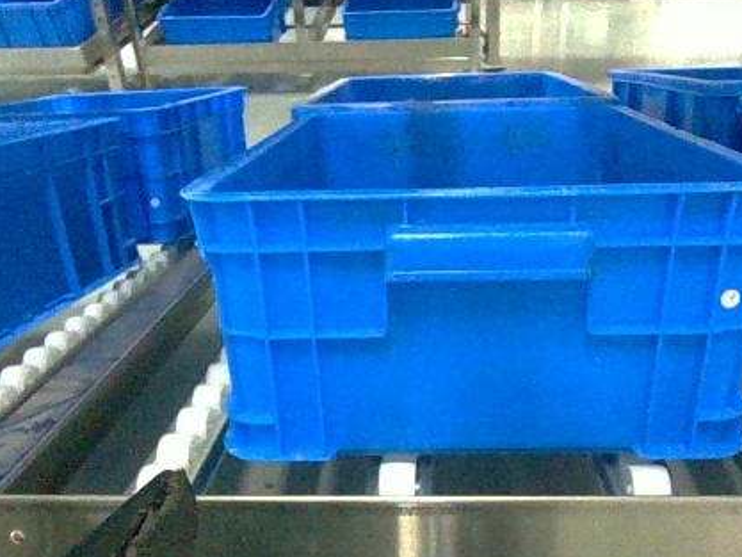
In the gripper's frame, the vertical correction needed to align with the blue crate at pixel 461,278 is 2.9 in down.
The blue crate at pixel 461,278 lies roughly 10.4 in from the fingertips.
